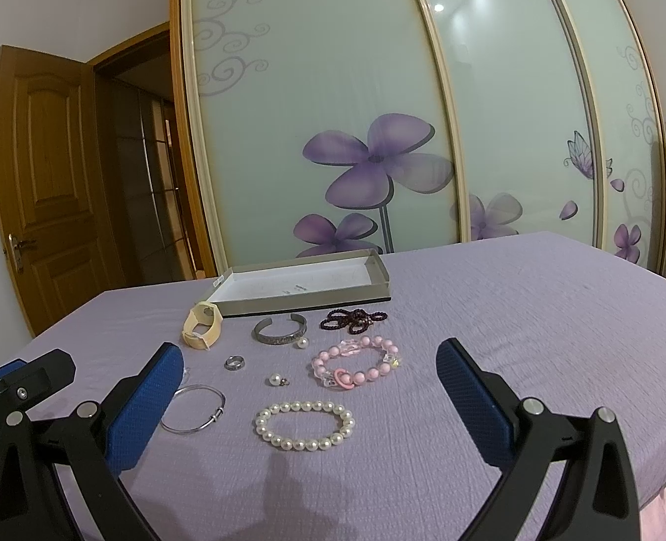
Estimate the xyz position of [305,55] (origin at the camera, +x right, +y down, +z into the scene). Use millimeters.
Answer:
(-73, -668, 773)

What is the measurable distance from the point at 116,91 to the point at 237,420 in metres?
2.480

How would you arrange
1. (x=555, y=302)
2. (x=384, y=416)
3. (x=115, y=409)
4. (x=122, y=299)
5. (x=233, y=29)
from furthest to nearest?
1. (x=233, y=29)
2. (x=122, y=299)
3. (x=555, y=302)
4. (x=384, y=416)
5. (x=115, y=409)

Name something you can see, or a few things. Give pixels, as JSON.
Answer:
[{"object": "pink bead bracelet", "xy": [353, 362]}, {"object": "white pearl bracelet", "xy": [305, 425]}, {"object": "dark red bead strand", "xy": [353, 319]}]

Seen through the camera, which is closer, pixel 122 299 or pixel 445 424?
pixel 445 424

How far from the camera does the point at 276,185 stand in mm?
902

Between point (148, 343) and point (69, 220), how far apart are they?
4.577 feet

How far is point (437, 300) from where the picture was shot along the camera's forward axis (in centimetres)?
39.8

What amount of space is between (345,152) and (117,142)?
1.817 m

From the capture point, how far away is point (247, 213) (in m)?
0.926

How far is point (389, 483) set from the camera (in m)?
0.158

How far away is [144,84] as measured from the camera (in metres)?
1.841

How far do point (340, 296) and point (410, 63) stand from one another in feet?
2.694

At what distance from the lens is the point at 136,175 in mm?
1950

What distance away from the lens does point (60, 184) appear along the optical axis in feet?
3.442

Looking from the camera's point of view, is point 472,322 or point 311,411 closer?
point 311,411

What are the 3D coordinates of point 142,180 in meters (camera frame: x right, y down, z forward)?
(-1.536, -0.723, 2.036)

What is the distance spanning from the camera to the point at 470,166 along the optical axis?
917mm
